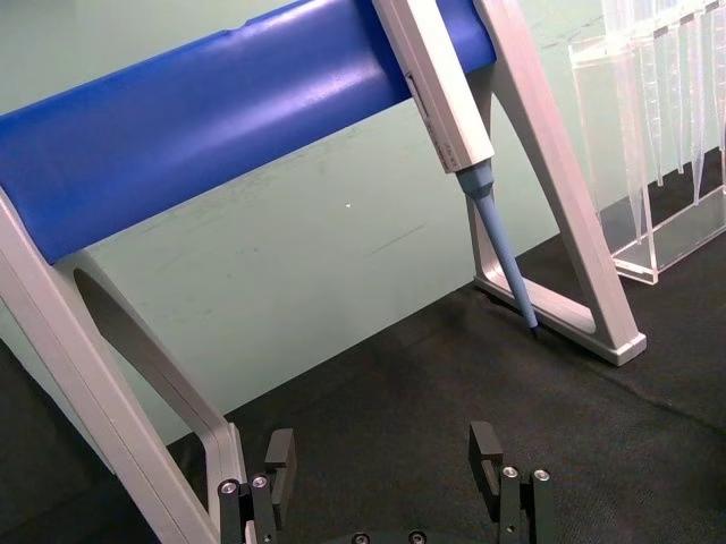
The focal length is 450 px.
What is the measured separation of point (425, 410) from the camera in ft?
1.053

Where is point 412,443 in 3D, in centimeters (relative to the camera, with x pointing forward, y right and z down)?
(30.1, 3.2, 12.0)

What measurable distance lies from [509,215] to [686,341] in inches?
21.84

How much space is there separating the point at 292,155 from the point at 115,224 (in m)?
0.459

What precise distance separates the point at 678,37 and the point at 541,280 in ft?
0.719

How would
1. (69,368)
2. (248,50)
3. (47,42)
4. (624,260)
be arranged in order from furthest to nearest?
(47,42) > (624,260) > (248,50) > (69,368)

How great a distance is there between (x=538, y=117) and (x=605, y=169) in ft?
0.395

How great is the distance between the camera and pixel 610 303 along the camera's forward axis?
0.291 meters

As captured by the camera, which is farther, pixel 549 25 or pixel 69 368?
pixel 549 25

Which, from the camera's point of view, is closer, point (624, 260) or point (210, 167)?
point (210, 167)

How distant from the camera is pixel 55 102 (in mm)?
212

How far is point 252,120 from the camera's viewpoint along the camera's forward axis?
0.233m

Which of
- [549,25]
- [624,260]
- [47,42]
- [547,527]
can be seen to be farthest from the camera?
[549,25]

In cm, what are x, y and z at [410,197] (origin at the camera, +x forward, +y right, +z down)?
(75.1, 7.6, -11.3)

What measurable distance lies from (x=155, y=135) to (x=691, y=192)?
45.7 centimetres

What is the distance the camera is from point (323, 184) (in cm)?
68.8

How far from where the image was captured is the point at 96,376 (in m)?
0.212

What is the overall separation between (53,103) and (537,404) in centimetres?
31.9

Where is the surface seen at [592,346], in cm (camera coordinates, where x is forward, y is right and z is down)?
(30.9, 15.8, 5.6)

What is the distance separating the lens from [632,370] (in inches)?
11.10

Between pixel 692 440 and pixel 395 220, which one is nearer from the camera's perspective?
pixel 692 440

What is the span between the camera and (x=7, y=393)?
0.569 metres

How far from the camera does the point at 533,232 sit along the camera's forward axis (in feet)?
2.784
